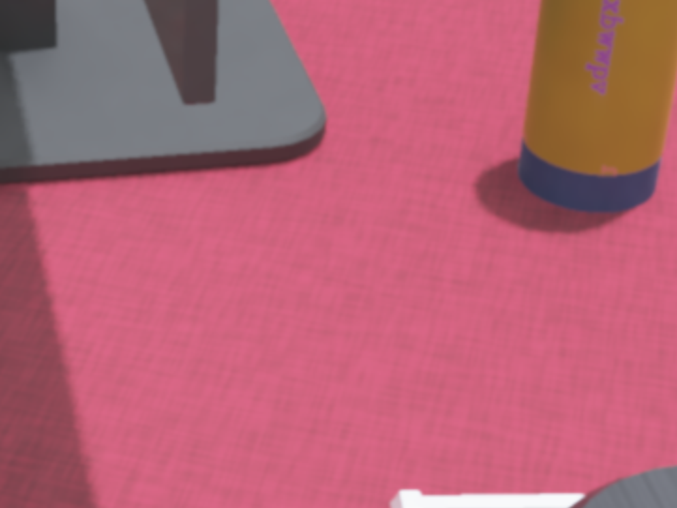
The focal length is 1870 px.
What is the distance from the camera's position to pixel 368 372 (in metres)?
0.56

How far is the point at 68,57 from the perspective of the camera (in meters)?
0.70

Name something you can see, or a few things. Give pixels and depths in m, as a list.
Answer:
- monitor (94, 62): 0.695 m
- bottle (616, 0): 0.603 m

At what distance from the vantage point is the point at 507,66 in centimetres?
73.3

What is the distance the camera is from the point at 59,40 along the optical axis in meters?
0.71

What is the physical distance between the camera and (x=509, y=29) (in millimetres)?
761
